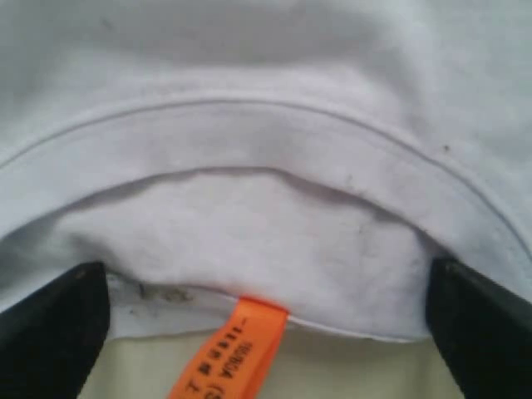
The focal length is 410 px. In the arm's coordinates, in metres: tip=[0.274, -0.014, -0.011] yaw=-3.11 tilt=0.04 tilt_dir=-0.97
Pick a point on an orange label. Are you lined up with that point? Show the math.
Orange label: pixel (237, 353)
Going straight down, the gripper lands at: (270, 290)
Offset right in the picture ≈ -0.007 m
Offset up in the picture ≈ 0.001 m
Picture right, in the arm's axes = (cos(yaw), sin(yaw)) = (cos(-3.11), sin(-3.11)) = (-1.000, -0.032)
Picture up, in the arm's axes = (-sin(yaw), cos(yaw)) = (0.032, -1.000)
Move = offset right × picture right + offset up × picture up = -0.007 × (-1.000, -0.032) + 0.001 × (0.032, -1.000) = (0.007, -0.001) m
Target = tip + move = (0.274, -0.014) + (0.007, -0.001) = (0.281, -0.015) m
Distance to move = √(0.007² + (-0.001)²) = 0.007 m
Lined up (within 0.02 m)? 0.007 < 0.02, so yes
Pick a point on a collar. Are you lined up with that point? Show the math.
Collar: pixel (250, 137)
Going straight down, the gripper lands at: (270, 290)
Offset right in the picture ≈ -0.006 m
Offset up in the picture ≈ 0.044 m
Picture right, in the arm's axes = (cos(yaw), sin(yaw)) = (cos(-3.11), sin(-3.11)) = (-1.000, -0.032)
Picture up, in the arm's axes = (-sin(yaw), cos(yaw)) = (0.032, -1.000)
Move = offset right × picture right + offset up × picture up = -0.006 × (-1.000, -0.032) + 0.044 × (0.032, -1.000) = (0.007, -0.044) m
Target = tip + move = (0.274, -0.014) + (0.007, -0.044) = (0.281, -0.058) m
Distance to move = √(0.007² + (-0.044)²) = 0.045 m
Lined up (within 0.02 m)? 0.045 ≥ 0.02, so no
